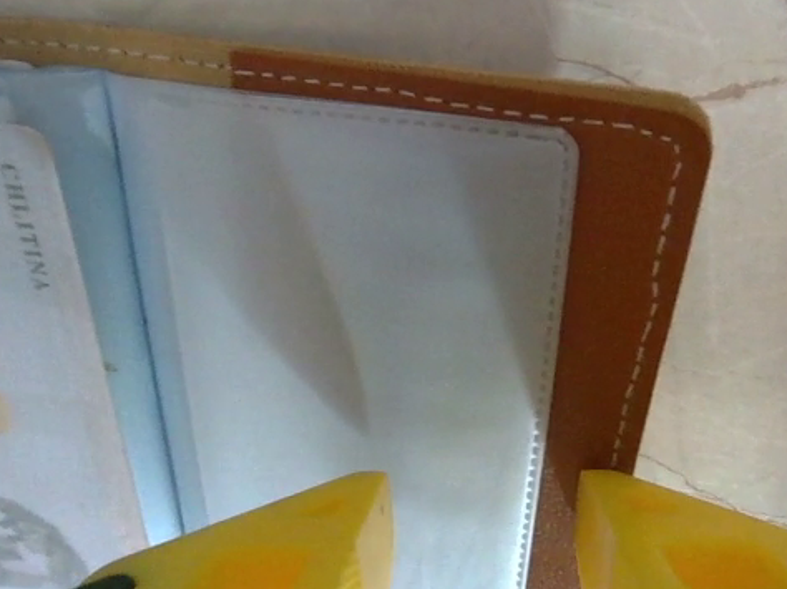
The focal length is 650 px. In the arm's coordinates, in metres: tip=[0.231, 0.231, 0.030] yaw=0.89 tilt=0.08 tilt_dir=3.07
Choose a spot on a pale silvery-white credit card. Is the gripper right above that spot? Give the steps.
Pale silvery-white credit card: pixel (42, 498)
Spot straight below the gripper: (484, 471)
Gap right in the image ≈ -0.073 m
Gap up in the image ≈ -0.007 m
Image right, in the arm's axes = (cos(yaw), sin(yaw)) = (cos(0.89), sin(0.89)) = (0.629, 0.777)
Image up, in the arm's axes = (-sin(yaw), cos(yaw)) = (-0.777, 0.629)
Move = gap right × image right + gap up × image up = -0.073 × (0.629, 0.777) + (-0.007) × (-0.777, 0.629) = (-0.040, -0.061) m
Target = tip + move = (0.231, 0.231) + (-0.040, -0.061) = (0.191, 0.170) m
Length of the move = √((-0.040)² + (-0.061)²) = 0.073 m
Lined up (within 0.02 m)? 0.073 ≥ 0.02, so no
